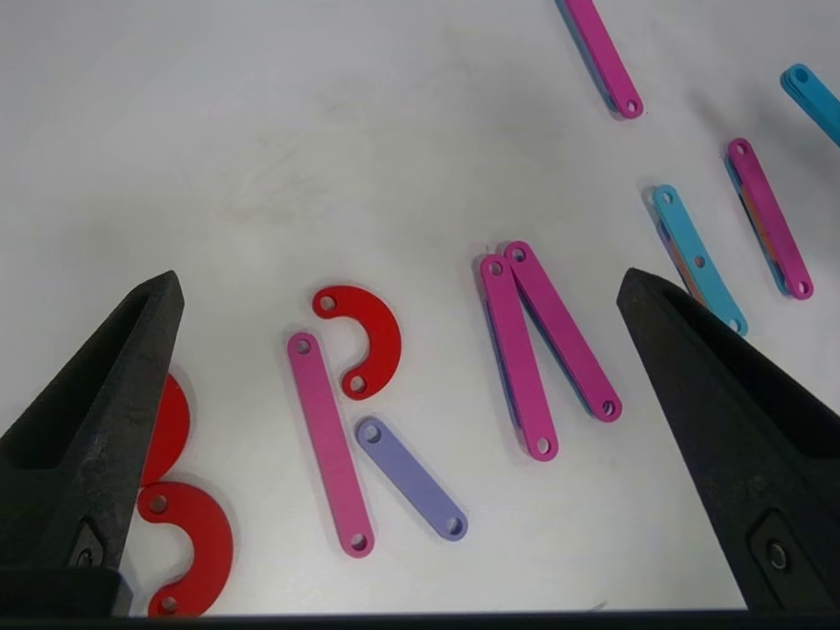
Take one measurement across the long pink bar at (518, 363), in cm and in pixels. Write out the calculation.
True span: about 13.0 cm
Opposite edges: (488, 255), (545, 460)
Apparent span = sqrt((545 - 488)^2 + (460 - 255)^2) = 213 px
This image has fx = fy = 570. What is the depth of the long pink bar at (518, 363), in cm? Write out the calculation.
Depth = focal length * true span / apparent span = 570 * 13.0 / 213 = 34.8 cm
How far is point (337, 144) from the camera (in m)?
0.360
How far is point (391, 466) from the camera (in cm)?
32.3
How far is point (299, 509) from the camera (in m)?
0.311
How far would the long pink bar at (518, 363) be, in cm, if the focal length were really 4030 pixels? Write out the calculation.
Depth = focal length * true span / apparent span = 4030 * 13.0 / 213 = 246.0 cm
